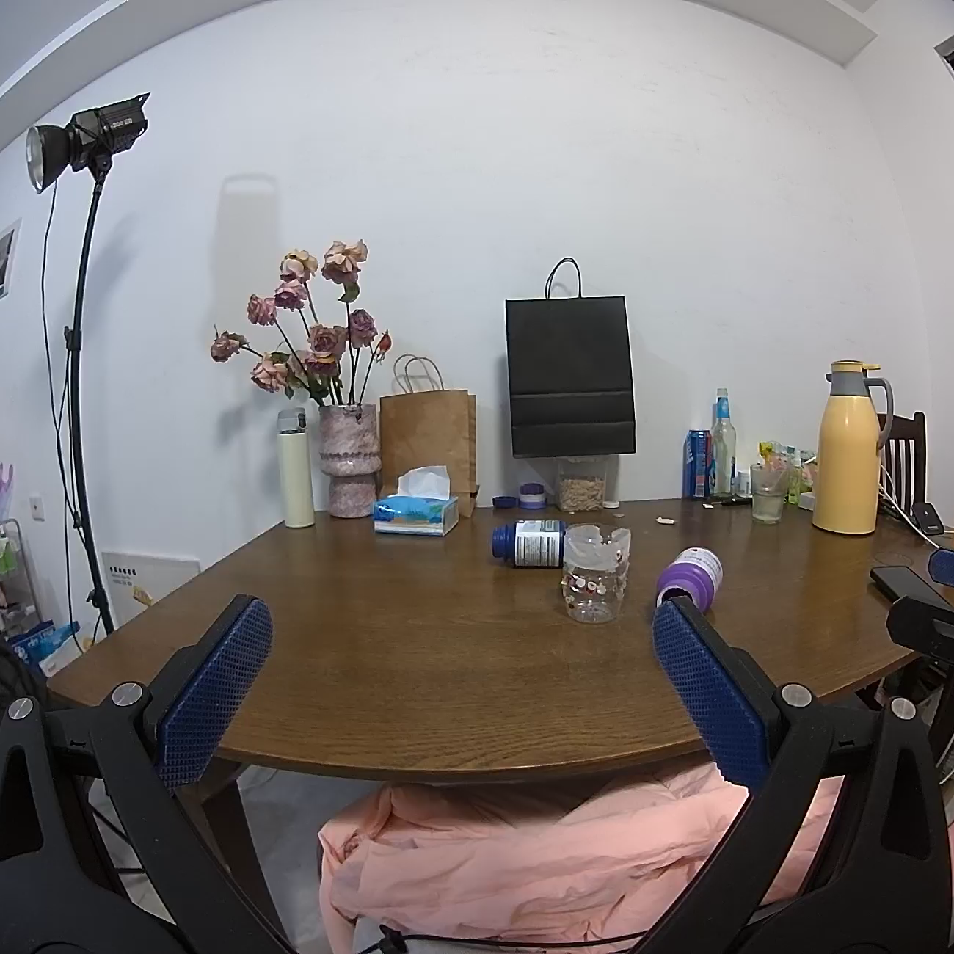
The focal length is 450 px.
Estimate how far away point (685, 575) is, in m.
0.397
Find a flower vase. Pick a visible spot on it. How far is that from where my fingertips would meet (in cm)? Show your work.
Where the fingertips would meet: at (459, 585), depth ≈ 13.1 cm
Flower vase: at (351, 461), depth ≈ 92.5 cm
Forward = object depth - fingertip depth = 92.5 - 13.1 = 79.4 cm
Right of the fingertips ≈ -22.5 cm
Down from the fingertips ≈ -4.7 cm
Distance = √(forward² + right² + down²) = √(79.4² + (-22.5)² + (-4.7)²) = 82.7 cm
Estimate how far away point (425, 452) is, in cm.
96.0
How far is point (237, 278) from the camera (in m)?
0.997
